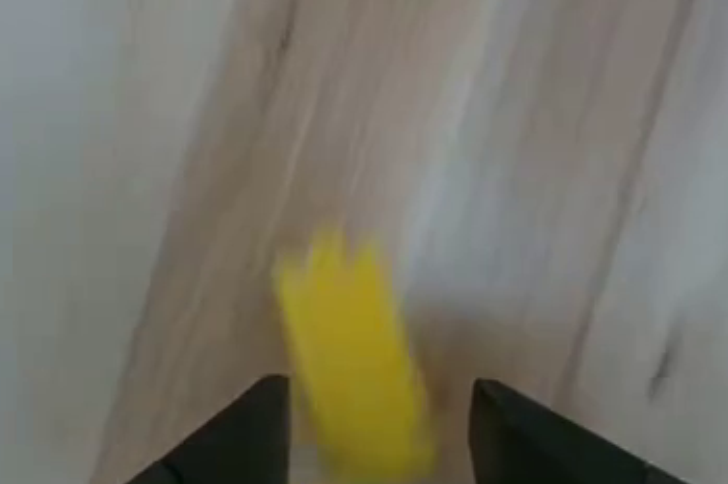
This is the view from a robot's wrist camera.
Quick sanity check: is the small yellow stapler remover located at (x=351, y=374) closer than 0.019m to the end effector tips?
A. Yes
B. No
A
